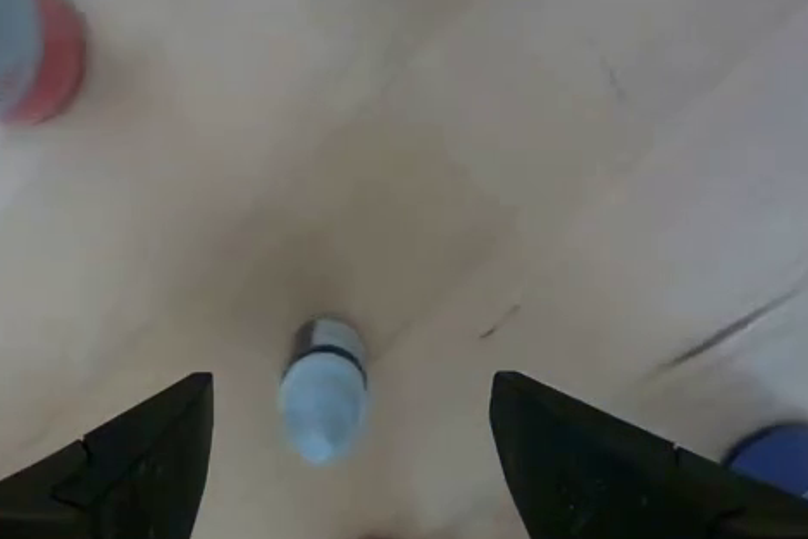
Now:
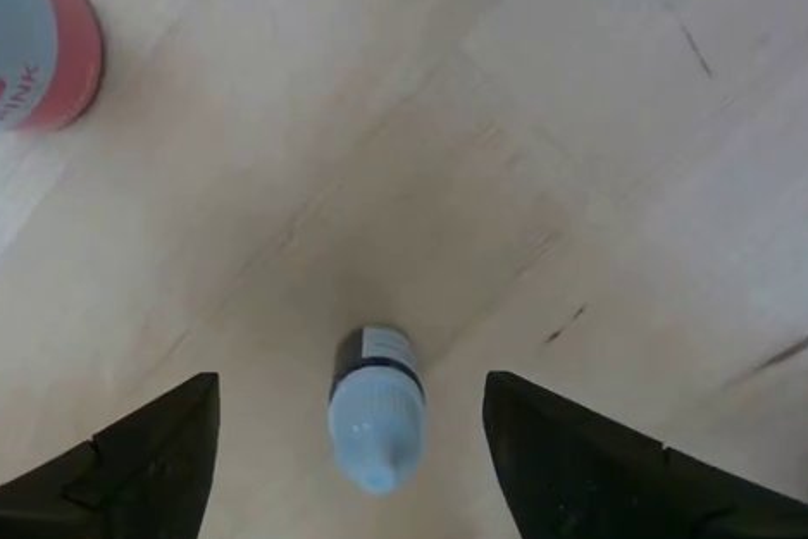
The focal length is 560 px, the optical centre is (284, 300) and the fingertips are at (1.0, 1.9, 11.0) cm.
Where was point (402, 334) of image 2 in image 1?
[350, 326]
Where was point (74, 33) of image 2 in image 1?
[57, 37]
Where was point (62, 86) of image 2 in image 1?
[44, 84]
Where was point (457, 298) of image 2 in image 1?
[402, 294]
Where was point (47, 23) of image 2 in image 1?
[30, 27]
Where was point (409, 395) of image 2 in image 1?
[353, 380]
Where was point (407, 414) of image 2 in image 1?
[352, 398]
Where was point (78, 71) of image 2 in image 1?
[59, 70]
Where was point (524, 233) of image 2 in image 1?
[463, 236]
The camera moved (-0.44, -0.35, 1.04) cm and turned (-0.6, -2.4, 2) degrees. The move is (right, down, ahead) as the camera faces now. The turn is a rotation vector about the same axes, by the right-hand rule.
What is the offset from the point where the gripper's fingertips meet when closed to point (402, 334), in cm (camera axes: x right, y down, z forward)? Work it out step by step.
In image 1: (350, 326)
Lens distortion: small
Without the rotation = (350, 326) rotated by (0.6, 2.4, -2) degrees = (375, 318)
Shift in x = 375 − 402 = -27 px
Pixels from centre = 375 − 284 = 91 px
Depth = (focal length × move right − pixels from centre × move ahead) ÷ shift = (560 × (-0.44) − 91 × 1.04) ÷ (-27) = (-246.4 − 94.64) ÷ (-27) = -341.04 ÷ (-27) = 12.6 cm
Right of the camera = (x − centre x) × depth ÷ focal length = (402 − 284) × 12.6 ÷ 560 = 2.7 cm
Down from the camera = (y − centre y) × depth ÷ focal length = (334 − 300) × 12.6 ÷ 560 = 0.8 cm
From the fingertips = (right, down, depth) − fingertips = (2.7, 0.8, 12.6) − (1.0, 1.9, 11.0) = (1.7, -1.1, 1.6) cm
Between the fingers? no
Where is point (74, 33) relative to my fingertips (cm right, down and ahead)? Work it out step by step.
In image 1: (57, 37)
Lens distortion: small
Without the rotation = (57, 37) rotated by (0.6, 2.4, -2) degrees = (74, 42)
Shift in y = 42 − 33 = 9 px, too small to triangulate
Estimated depth ≈ 10.8 cm
Right of the camera = (x − centre x) × depth ÷ focal length = (74 − 284) × 10.8 ÷ 560 = -4.0 cm
Down from the camera = (y − centre y) × depth ÷ focal length = (33 − 300) × 10.8 ÷ 560 = -5.1 cm
From the fingertips = (right, down, depth) − fingertips = (-4.0, -5.1, 10.8) − (1.0, 1.9, 11.0) = (-5.0, -7.0, -0.2) cm
Between the fingers? no
